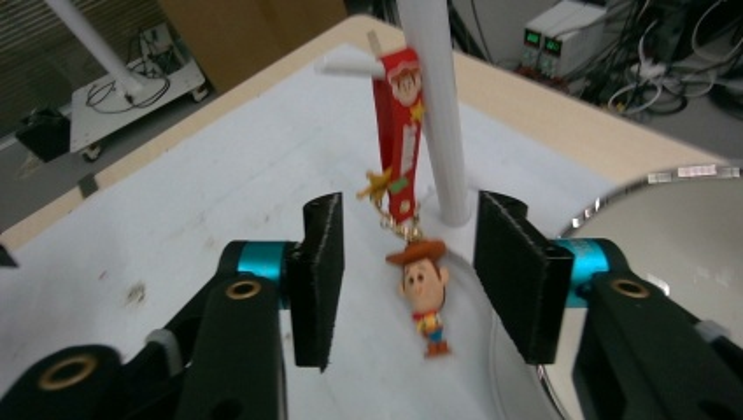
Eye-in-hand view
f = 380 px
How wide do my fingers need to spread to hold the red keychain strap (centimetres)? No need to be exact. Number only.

2

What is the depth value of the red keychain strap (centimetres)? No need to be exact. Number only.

17

